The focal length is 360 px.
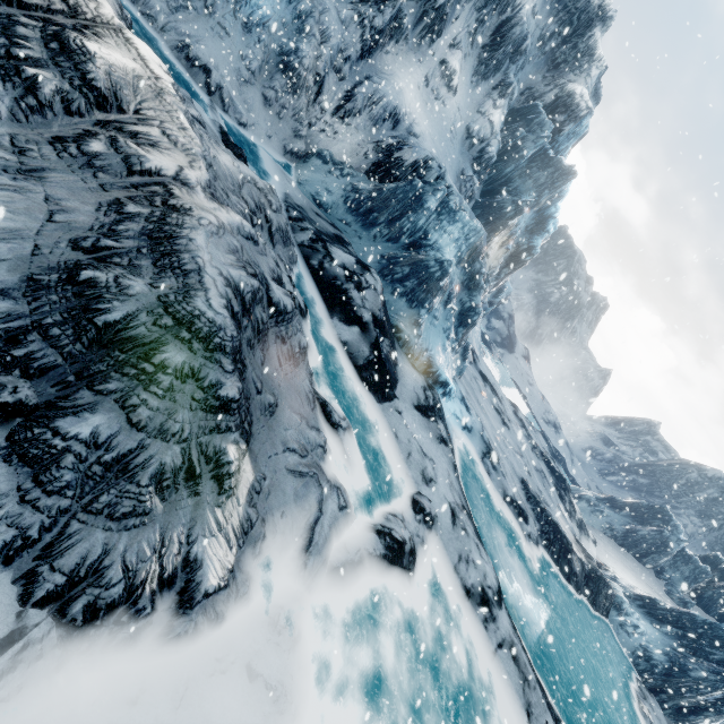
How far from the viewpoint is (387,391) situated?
35.2 feet

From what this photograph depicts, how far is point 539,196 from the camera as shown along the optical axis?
31.0m

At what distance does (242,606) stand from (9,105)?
6591mm

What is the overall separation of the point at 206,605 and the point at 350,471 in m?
4.03

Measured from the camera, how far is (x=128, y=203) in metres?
4.56

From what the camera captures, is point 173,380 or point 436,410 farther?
point 436,410

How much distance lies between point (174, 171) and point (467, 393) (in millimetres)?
18390

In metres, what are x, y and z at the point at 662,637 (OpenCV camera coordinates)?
(19.67, 18.04, 23.70)

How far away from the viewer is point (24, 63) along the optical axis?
448cm

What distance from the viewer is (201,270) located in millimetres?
4473

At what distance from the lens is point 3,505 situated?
9.52 feet

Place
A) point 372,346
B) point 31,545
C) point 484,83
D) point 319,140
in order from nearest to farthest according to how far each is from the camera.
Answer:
1. point 31,545
2. point 372,346
3. point 319,140
4. point 484,83

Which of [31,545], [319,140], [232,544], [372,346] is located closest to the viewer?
[31,545]

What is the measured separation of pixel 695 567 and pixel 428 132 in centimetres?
4579

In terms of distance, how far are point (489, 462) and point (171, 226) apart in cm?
1641

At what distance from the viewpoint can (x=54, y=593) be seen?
118 inches

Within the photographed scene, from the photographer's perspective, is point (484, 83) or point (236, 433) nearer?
point (236, 433)

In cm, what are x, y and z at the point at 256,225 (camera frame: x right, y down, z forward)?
(-242, -312, 828)

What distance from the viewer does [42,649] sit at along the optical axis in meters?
2.90

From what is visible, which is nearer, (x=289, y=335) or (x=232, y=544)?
(x=232, y=544)

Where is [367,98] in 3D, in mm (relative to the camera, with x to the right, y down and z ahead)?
(236, -12193, 16781)

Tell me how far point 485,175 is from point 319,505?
29.9m

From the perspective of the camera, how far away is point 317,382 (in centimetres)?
846
